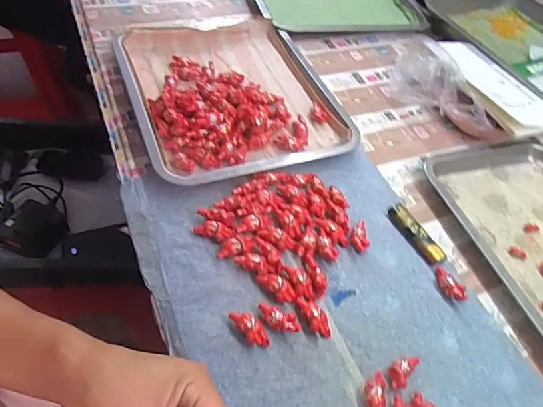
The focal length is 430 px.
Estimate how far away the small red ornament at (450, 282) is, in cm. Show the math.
Edges: (434, 270), (466, 299)
Physical span ~ 4.4 cm
Span in pixels = sqrt((466 - 434)**2 + (299 - 270)**2) = 43 px
Distance from the camera = focal length * physical span / span in pixels = 430 * 4.4 / 43 = 44.0 cm
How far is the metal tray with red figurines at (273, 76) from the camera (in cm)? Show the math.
Edges: (137, 122), (354, 124)
Physical span ~ 29.6 cm
Span in pixels = sqrt((354 - 137)**2 + (124 - 122)**2) = 217 px
Distance from the camera = focal length * physical span / span in pixels = 430 * 29.6 / 217 = 58.7 cm
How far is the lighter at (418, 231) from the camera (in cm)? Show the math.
Edges: (391, 206), (440, 262)
Physical span ~ 8.4 cm
Span in pixels = sqrt((440 - 391)**2 + (262 - 206)**2) = 74 px
Distance from the camera = focal length * physical span / span in pixels = 430 * 8.4 / 74 = 48.8 cm
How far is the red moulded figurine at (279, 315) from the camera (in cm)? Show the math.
Edges: (259, 314), (299, 323)
Physical span ~ 3.7 cm
Span in pixels = sqrt((299 - 259)**2 + (323 - 314)**2) = 41 px
Distance from the camera = focal length * physical span / span in pixels = 430 * 3.7 / 41 = 38.8 cm
